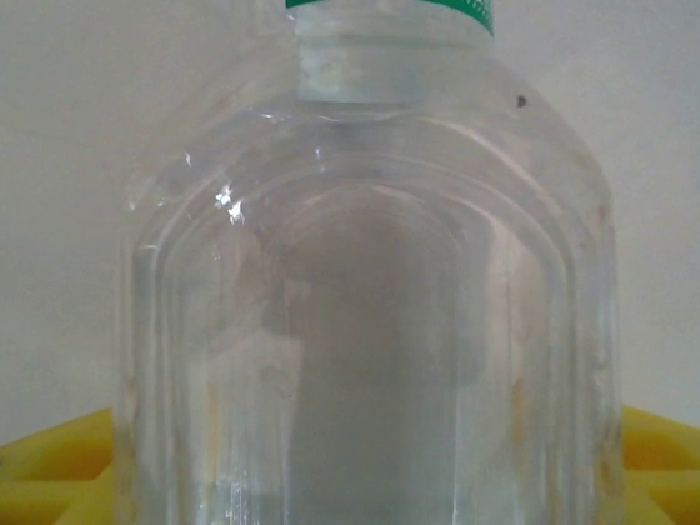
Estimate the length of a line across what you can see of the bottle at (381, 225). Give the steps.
Actual size ≈ 10.4 cm
Edge pixels: (128, 225), (611, 225)
Size in the image = 611 − 128 = 483 px
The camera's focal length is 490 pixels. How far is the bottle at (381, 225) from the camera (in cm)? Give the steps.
Distance from the camera = focal length × actual size ÷ size in the image = 490 × 10.4 ÷ 483 = 10.6 cm
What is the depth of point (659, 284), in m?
0.103
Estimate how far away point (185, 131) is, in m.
0.108
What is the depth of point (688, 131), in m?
0.105
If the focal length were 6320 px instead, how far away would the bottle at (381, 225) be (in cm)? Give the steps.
Distance from the camera = focal length × actual size ÷ size in the image = 6320 × 10.4 ÷ 483 = 136.1 cm
